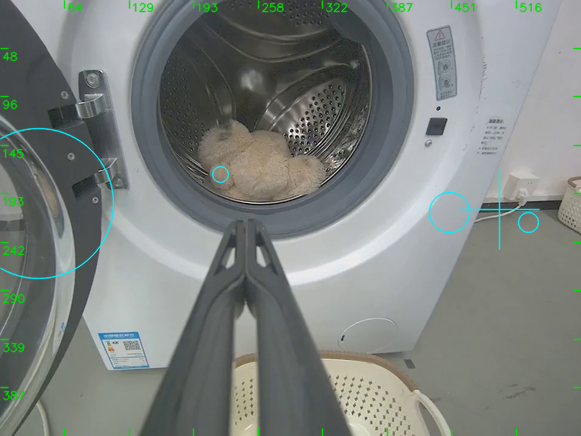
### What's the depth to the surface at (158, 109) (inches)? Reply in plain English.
Close to 13.0 in.

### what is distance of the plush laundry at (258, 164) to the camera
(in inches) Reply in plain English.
I'd say 18.8 in.

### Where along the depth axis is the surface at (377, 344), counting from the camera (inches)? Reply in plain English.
That's 23.9 in.

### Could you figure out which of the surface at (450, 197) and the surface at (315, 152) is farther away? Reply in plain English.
Looks like the surface at (315, 152).

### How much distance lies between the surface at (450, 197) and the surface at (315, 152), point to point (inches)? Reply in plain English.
It comes to 8.3 in.

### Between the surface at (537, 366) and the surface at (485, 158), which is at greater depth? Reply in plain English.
The surface at (537, 366) lies farther out.

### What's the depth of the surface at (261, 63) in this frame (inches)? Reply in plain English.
It's roughly 17.0 in from the lens.

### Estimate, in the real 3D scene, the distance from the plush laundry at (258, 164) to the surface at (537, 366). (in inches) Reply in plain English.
Roughly 28.5 in in a straight line.

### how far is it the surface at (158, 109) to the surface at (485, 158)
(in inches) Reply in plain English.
I get 16.7 in.

